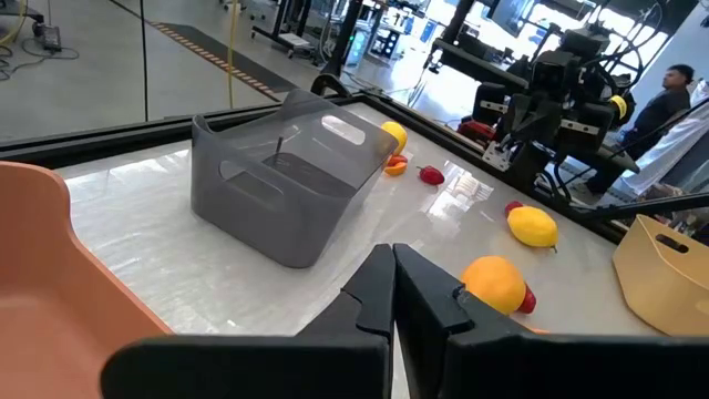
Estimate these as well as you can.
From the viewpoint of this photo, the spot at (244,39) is 4163 millimeters away.
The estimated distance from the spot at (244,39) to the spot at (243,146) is 4396 millimeters.
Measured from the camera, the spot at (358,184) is 442 millimeters away.
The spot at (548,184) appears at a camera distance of 726 millimeters.
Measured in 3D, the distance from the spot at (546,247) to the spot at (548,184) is 261 millimeters.
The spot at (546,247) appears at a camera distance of 517 millimeters.
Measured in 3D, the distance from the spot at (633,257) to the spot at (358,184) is 405 millimeters.
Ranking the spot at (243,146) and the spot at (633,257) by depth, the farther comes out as the spot at (633,257).
